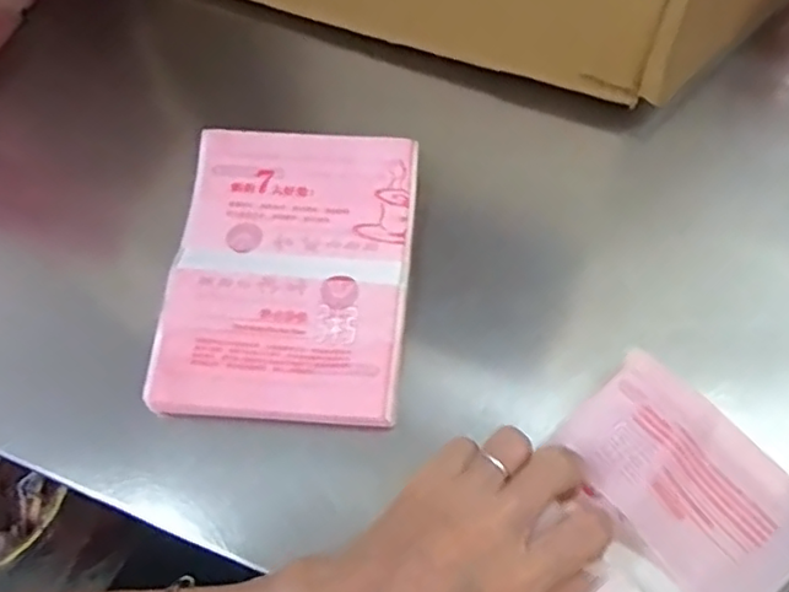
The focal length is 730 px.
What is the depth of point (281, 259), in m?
0.38
